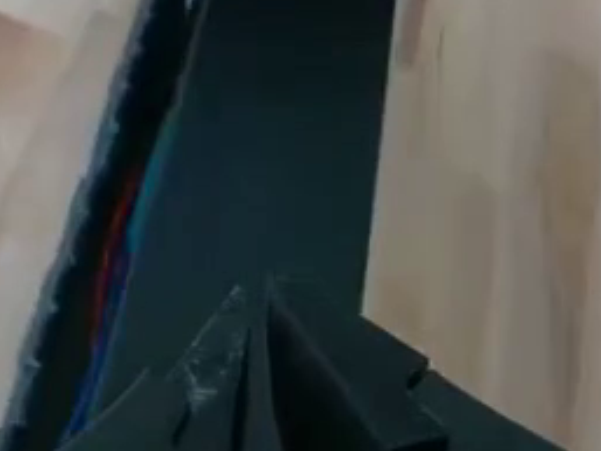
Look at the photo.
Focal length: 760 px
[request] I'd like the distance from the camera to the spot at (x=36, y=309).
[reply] I'd say 225 mm.
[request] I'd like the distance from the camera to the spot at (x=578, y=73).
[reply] I'd say 364 mm.
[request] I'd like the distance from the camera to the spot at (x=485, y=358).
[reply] I'd say 281 mm.
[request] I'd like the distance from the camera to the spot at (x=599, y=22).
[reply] I'd say 386 mm.
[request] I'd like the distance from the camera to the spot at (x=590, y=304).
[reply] I'd say 309 mm.
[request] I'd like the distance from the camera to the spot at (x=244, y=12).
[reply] I'd say 181 mm.
